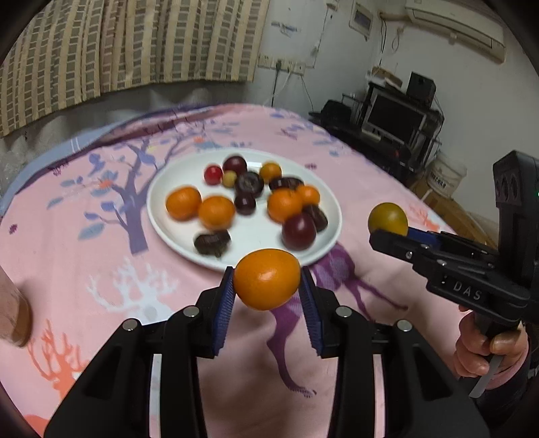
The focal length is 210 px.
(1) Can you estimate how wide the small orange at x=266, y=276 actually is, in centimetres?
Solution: Around 3.5 centimetres.
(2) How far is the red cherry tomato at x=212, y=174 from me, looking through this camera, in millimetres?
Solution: Around 289 millimetres.
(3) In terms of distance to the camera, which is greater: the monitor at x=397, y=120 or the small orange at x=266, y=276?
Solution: The monitor.
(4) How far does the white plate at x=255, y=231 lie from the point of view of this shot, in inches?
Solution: Around 9.8 inches.
